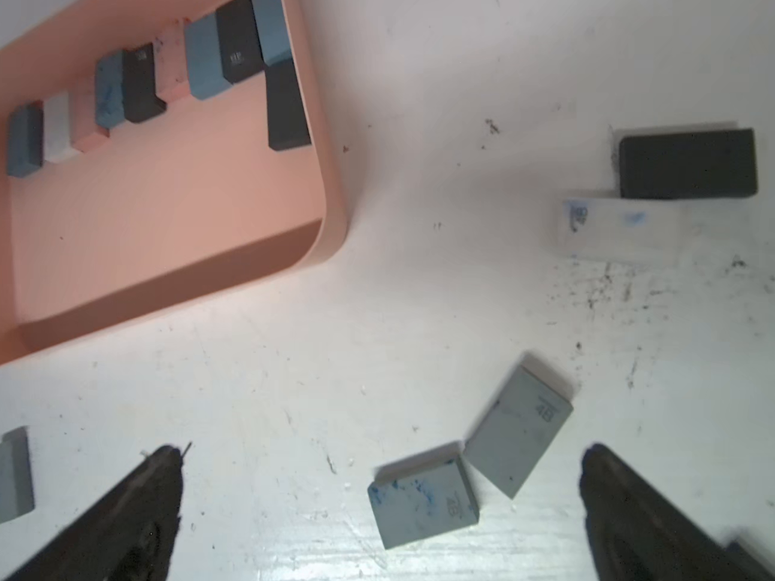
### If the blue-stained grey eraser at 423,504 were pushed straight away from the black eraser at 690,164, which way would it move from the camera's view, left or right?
left

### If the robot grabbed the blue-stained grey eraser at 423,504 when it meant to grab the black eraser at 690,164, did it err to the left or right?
left

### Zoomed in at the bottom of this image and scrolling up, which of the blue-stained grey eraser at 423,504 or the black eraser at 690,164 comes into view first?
the blue-stained grey eraser

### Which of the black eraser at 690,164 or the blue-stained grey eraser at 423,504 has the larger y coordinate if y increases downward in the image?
the blue-stained grey eraser

